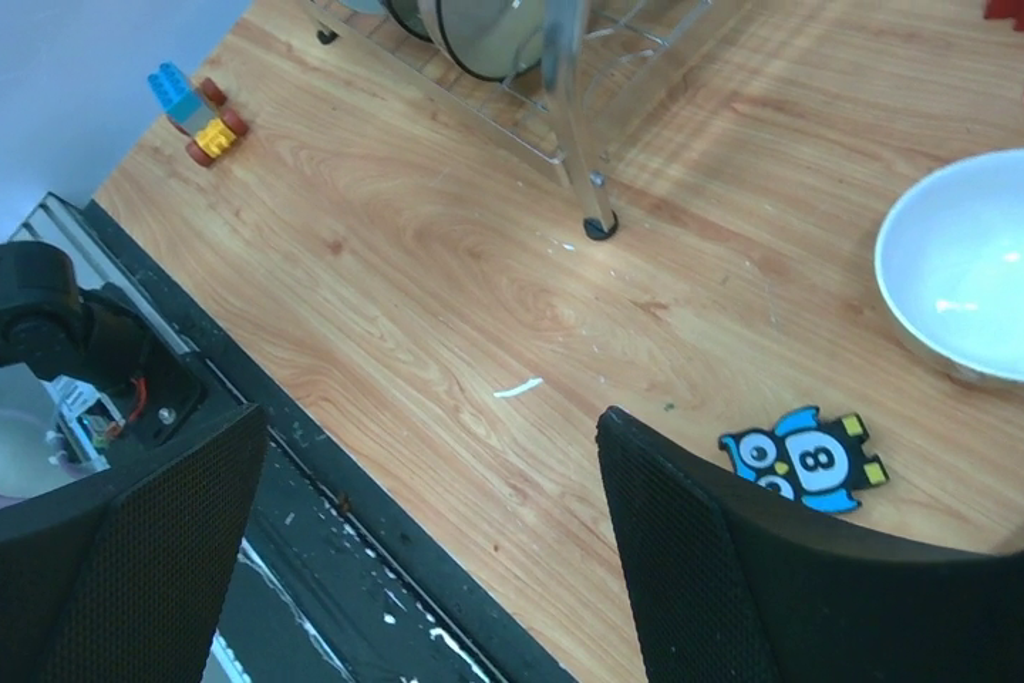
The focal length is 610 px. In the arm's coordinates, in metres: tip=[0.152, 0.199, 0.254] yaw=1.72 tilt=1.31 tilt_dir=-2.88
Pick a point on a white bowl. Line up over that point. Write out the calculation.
White bowl: pixel (967, 252)
Going straight down, the gripper lands at: (602, 530)
Error right in the picture ≈ 0.204 m
Error up in the picture ≈ 0.126 m
Picture right, in the arm's axes = (cos(yaw), sin(yaw)) = (cos(1.72), sin(1.72)) = (-0.149, 0.989)
Picture up, in the arm's axes = (-sin(yaw), cos(yaw)) = (-0.989, -0.149)
Move = error right × picture right + error up × picture up = 0.204 × (-0.149, 0.989) + 0.126 × (-0.989, -0.149) = (-0.155, 0.183) m
Goal = tip + move = (0.152, 0.199) + (-0.155, 0.183) = (-0.003, 0.382) m
Length of the move = √((-0.155)² + 0.183²) = 0.240 m
Lined up before the move (within 0.02 m)? 0.240 ≥ 0.02, so no
